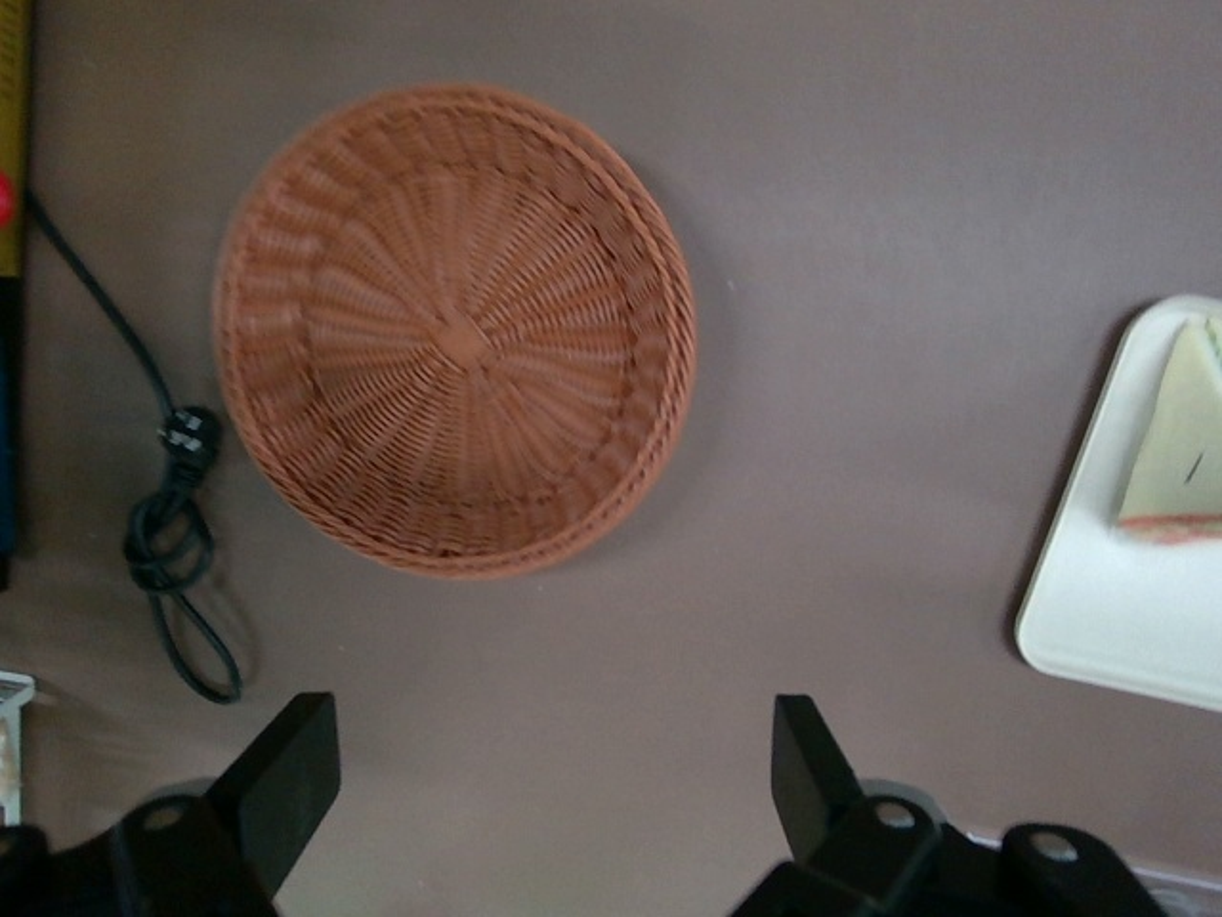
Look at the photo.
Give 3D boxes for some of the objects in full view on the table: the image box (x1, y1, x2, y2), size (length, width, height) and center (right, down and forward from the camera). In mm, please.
1. brown wicker basket: [216, 86, 695, 577]; [284, 283, 60]; [-94, -72, 473] mm
2. black coiled cable: [27, 193, 242, 705]; [362, 94, 28]; [-312, -2, 516] mm

